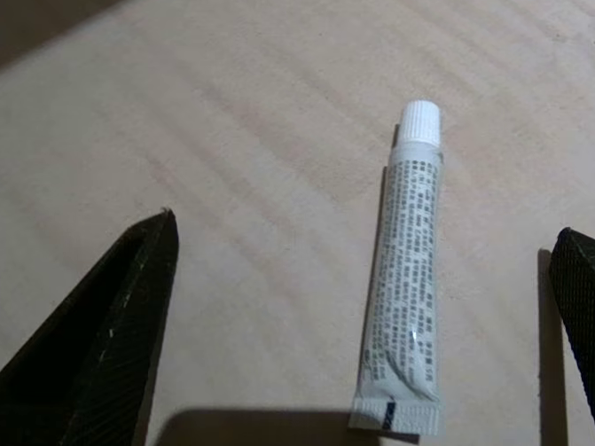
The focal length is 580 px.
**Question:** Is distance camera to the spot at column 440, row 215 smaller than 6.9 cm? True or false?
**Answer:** false

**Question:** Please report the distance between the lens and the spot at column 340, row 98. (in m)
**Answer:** about 0.142 m

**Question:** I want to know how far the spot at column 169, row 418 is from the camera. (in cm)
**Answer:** about 11.9 cm

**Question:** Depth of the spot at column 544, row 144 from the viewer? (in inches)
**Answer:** about 5.3 in

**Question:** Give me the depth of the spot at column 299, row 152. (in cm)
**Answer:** about 13.7 cm

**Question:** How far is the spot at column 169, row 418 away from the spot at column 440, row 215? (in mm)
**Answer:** about 74 mm

